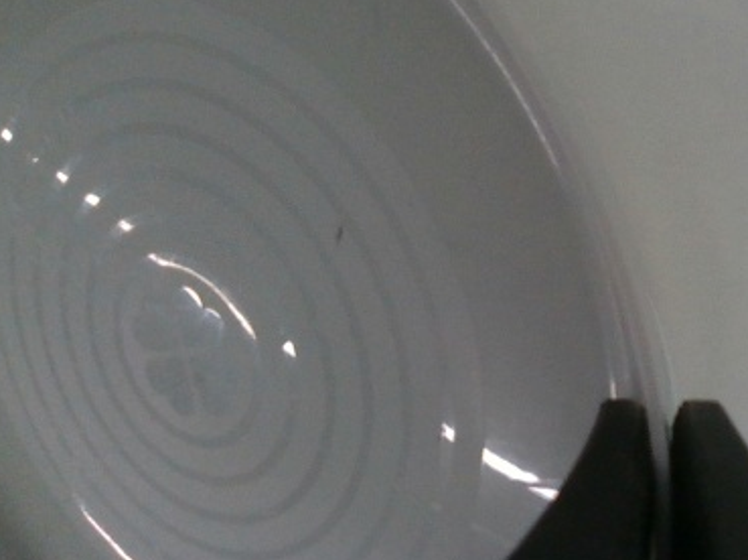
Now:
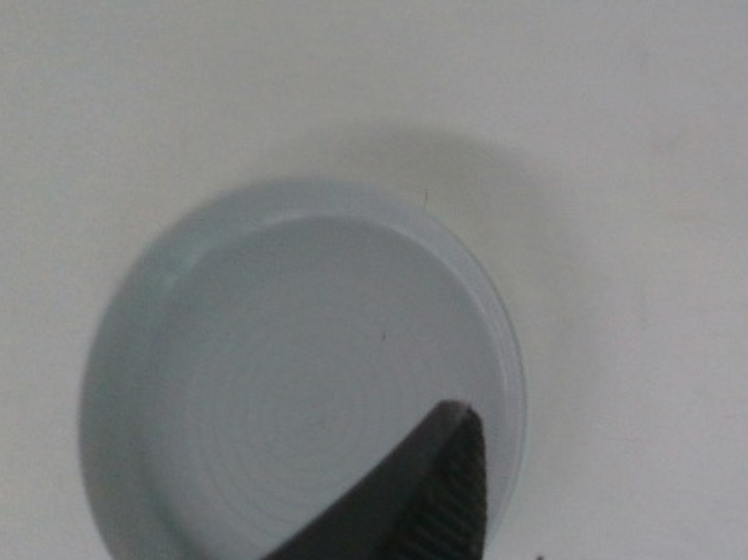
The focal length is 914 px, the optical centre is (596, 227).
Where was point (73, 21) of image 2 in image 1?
out of view
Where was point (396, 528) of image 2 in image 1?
on the gripper
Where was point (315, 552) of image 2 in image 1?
on the gripper
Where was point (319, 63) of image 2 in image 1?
out of view
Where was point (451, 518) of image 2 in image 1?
on the gripper
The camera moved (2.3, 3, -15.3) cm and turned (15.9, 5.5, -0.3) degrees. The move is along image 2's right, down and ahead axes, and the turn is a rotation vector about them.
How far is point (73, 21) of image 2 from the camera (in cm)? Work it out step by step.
In image 1: out of view, so can't triangulate
Depth by eye ≈ 42.6 cm
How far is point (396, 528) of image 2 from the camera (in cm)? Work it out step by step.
In image 1: it moves with the camera, so can't triangulate
Depth by eye ≈ 8.4 cm
